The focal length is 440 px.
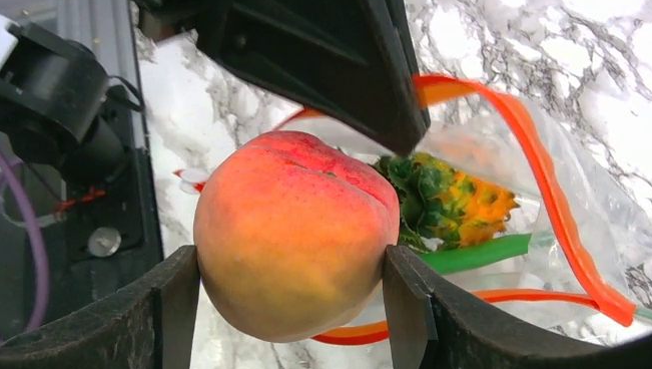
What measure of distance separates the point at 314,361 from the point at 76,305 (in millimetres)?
211

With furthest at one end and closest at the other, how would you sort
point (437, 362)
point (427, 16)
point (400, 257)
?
point (427, 16) → point (400, 257) → point (437, 362)

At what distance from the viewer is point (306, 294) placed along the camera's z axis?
0.415ft

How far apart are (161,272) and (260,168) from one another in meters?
0.04

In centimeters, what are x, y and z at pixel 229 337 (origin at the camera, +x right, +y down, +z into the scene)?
(-7.9, 12.5, 34.8)

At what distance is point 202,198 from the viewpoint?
0.461 feet

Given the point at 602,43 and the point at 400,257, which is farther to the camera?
the point at 602,43

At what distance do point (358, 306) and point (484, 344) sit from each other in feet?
0.25

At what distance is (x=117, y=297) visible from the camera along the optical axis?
0.313 ft

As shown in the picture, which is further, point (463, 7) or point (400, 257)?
point (463, 7)

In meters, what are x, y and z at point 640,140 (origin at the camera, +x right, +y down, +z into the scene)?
(0.297, -0.041, 0.416)

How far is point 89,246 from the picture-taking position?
0.39 meters

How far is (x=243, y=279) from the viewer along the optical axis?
0.412 feet

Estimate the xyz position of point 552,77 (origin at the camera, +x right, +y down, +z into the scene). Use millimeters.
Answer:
(235, -111, 458)

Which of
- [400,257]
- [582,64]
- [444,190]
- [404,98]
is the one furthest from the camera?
[582,64]

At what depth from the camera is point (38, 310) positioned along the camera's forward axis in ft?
1.19

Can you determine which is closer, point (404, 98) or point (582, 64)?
point (404, 98)

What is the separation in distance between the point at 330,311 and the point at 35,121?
29.6 cm

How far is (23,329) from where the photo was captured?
13.99 inches

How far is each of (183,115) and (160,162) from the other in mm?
60

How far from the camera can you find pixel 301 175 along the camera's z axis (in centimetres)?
13.2

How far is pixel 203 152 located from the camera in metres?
0.44

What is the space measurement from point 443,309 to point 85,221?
40.0cm
